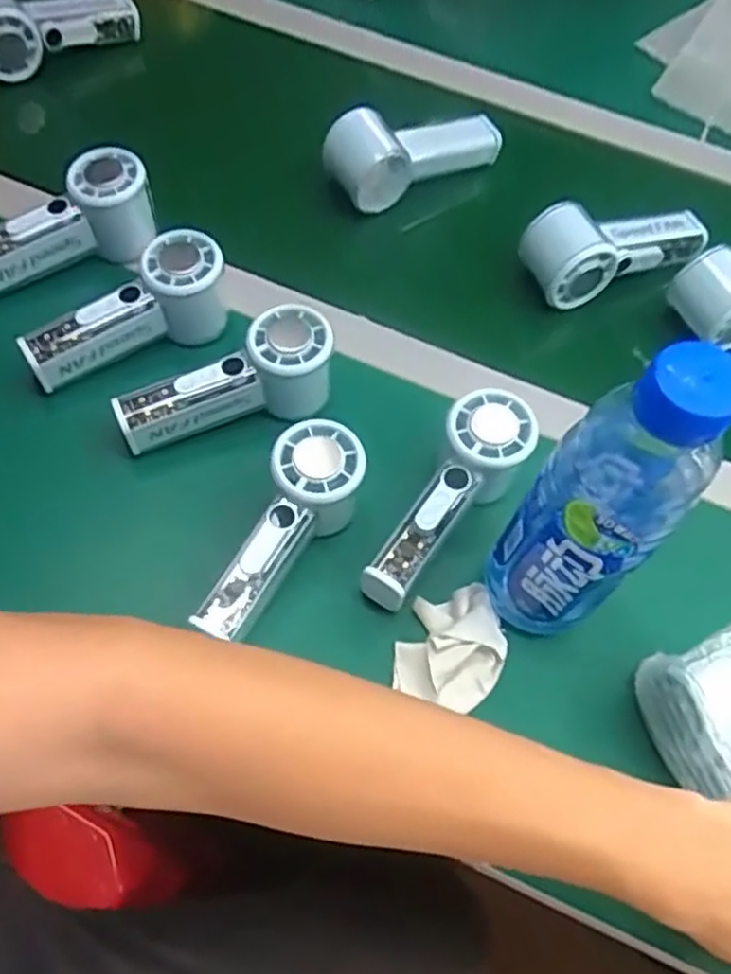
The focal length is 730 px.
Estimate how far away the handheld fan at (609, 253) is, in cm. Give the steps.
Opposite edges: (532, 278), (692, 211)
Actual size ≈ 13.8 cm
Apparent size = sqrt((692 - 532)^2 + (278 - 211)^2) = 173 px
Depth = focal length * actual size / apparent size = 730 * 13.8 / 173 = 58.2 cm
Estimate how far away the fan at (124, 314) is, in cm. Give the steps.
Opposite edges: (16, 342), (223, 274)
Actual size ≈ 15.8 cm
Apparent size = sqrt((223 - 16)^2 + (342 - 274)^2) = 218 px
Depth = focal length * actual size / apparent size = 730 * 15.8 / 218 = 52.9 cm
